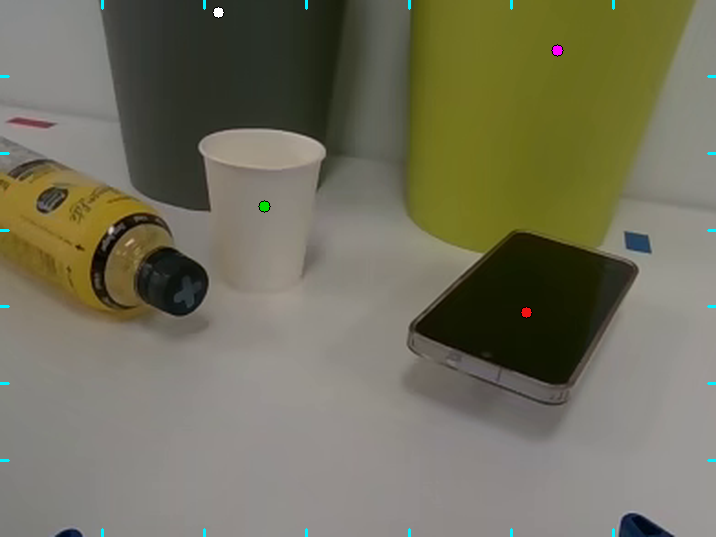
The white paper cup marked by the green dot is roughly 60 millimetres across.
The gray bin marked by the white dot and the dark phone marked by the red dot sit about 279 millimetres from each other.
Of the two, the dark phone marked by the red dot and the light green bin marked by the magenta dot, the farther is the light green bin.
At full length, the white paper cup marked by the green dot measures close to 101 millimetres.
